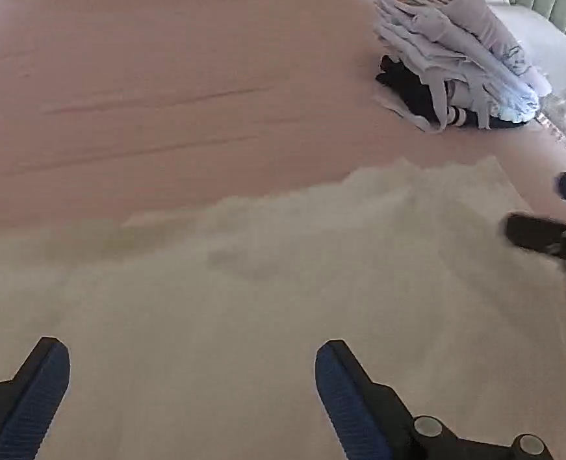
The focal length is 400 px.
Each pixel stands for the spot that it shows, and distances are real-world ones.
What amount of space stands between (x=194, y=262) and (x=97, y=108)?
0.542 ft

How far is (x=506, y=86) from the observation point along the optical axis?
38.2 centimetres

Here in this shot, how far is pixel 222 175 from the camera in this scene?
0.885ft

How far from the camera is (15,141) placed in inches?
9.67

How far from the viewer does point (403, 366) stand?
21.3 cm

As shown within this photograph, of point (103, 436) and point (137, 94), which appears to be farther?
point (137, 94)

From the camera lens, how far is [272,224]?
253mm

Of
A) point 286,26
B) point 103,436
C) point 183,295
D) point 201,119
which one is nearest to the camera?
point 103,436

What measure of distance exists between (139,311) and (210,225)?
0.071 m

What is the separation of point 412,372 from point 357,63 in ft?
1.143

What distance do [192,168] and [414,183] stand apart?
0.178 metres

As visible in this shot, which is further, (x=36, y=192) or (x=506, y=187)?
(x=506, y=187)

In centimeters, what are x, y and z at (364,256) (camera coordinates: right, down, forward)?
(5.3, 1.7, 25.5)

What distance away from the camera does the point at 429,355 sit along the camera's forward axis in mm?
222

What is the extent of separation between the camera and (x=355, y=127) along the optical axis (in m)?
0.344

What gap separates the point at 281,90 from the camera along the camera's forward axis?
1.167 feet

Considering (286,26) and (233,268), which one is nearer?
(233,268)

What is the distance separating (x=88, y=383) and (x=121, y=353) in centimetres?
2.3

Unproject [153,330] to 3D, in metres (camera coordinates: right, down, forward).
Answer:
(-0.064, 0.051, 0.190)

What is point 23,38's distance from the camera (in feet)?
1.118

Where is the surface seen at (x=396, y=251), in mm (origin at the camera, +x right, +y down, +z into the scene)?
(78, 14, 265)

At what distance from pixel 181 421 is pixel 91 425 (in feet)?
0.138

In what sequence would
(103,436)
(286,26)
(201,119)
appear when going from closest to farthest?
(103,436) → (201,119) → (286,26)
